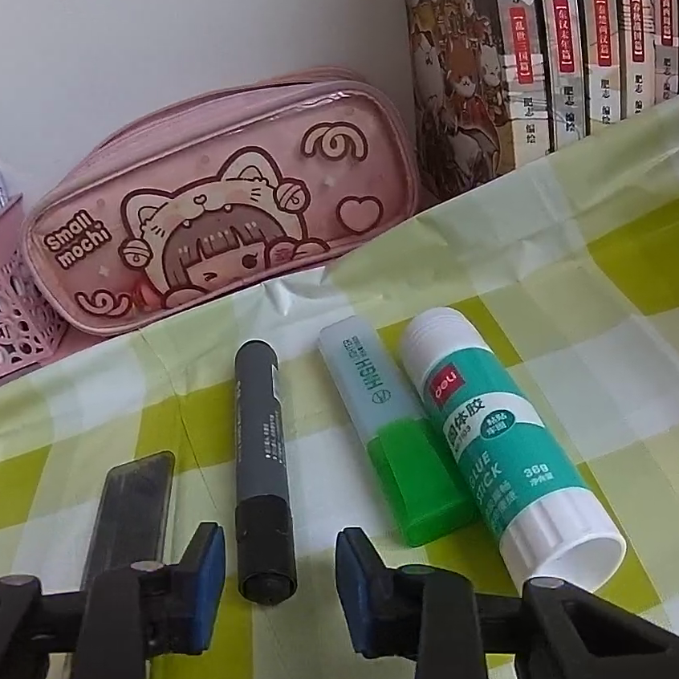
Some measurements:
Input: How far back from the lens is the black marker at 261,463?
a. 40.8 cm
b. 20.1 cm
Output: b
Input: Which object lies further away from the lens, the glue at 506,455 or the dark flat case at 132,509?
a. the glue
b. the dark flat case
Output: b
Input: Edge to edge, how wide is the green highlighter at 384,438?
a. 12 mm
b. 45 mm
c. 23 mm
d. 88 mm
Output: c
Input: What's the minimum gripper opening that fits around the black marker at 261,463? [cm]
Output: 1.8 cm
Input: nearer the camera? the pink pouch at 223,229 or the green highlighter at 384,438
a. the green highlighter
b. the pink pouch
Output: a
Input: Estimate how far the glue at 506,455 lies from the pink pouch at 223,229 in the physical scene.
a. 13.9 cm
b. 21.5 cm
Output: b
